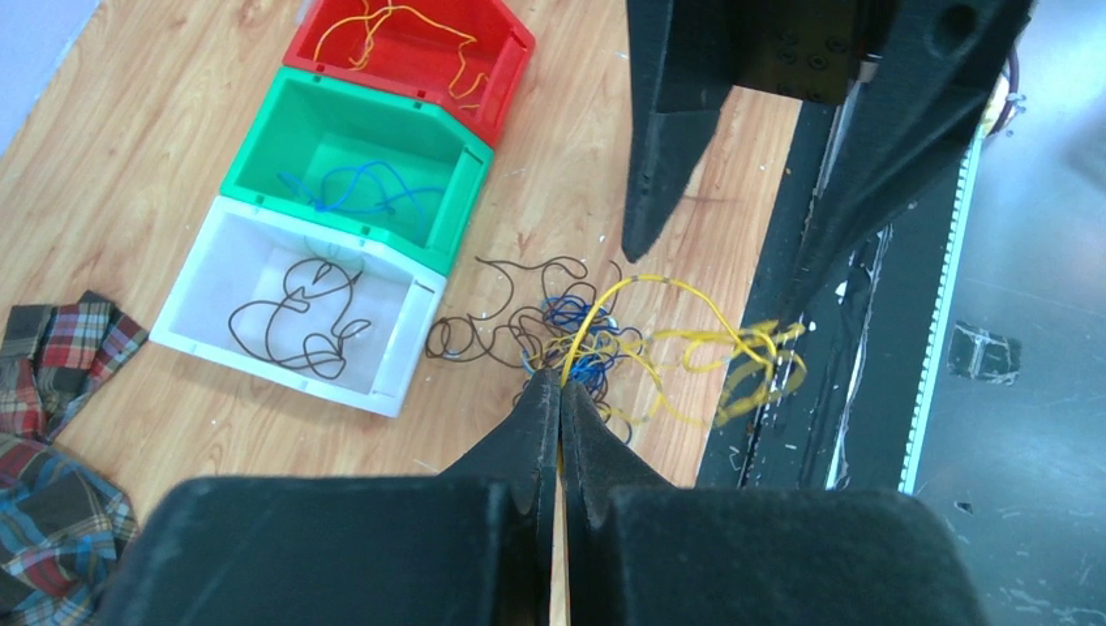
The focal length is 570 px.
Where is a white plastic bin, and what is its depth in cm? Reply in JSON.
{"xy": [355, 357], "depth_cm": 47.7}
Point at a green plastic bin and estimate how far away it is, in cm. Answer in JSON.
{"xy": [335, 127], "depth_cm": 51.5}
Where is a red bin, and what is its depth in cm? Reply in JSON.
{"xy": [436, 51], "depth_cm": 54.7}
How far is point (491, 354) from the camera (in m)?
0.48
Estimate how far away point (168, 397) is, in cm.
47.6
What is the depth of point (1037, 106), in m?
0.53
